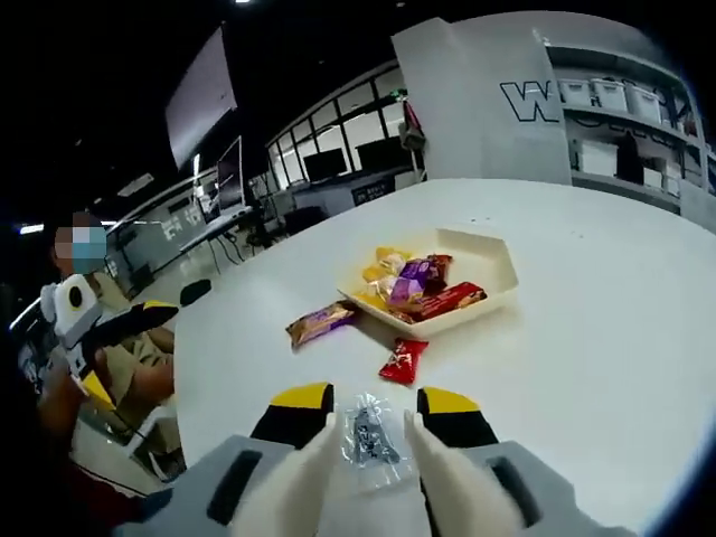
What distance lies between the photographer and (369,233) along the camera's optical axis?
0.525 meters

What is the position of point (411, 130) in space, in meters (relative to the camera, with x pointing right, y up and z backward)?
(0.429, 1.661, -2.186)

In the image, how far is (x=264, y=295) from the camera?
380 mm

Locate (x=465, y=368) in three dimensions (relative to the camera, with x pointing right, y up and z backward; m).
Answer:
(0.077, -0.072, -0.175)

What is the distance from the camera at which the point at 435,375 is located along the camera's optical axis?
17.8 centimetres

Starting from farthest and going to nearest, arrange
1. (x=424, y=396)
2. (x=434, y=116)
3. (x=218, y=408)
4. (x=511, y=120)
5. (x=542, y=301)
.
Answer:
(x=434, y=116) → (x=511, y=120) → (x=542, y=301) → (x=218, y=408) → (x=424, y=396)

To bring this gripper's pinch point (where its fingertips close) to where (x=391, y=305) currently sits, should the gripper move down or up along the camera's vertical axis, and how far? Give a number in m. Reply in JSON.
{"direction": "up", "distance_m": 0.031}

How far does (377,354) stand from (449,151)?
2666 mm

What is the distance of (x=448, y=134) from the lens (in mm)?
2135

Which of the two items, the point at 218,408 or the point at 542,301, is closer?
the point at 218,408

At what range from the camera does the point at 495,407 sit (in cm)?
13.6

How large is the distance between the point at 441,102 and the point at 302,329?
2763 mm

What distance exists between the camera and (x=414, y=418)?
0.077m

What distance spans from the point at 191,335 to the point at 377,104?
4.061 metres

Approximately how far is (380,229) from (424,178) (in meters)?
2.447

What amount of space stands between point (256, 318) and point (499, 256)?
0.353 metres

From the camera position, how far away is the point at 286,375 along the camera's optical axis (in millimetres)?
212

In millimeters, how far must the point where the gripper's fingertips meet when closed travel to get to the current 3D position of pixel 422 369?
70

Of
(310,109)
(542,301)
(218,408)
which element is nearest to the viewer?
(218,408)

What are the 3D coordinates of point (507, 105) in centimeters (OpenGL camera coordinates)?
(139.0, 180.9, -161.7)

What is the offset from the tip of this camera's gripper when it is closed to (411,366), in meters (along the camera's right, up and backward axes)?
(0.020, -0.013, -0.053)

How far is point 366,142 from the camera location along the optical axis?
11.847 ft

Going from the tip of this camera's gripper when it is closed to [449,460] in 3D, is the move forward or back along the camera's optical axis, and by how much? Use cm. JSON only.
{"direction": "back", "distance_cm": 7.5}

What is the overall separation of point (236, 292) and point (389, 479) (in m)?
0.439

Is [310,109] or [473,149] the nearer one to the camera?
[473,149]

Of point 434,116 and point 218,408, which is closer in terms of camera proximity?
point 218,408

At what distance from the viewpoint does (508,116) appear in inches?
66.42
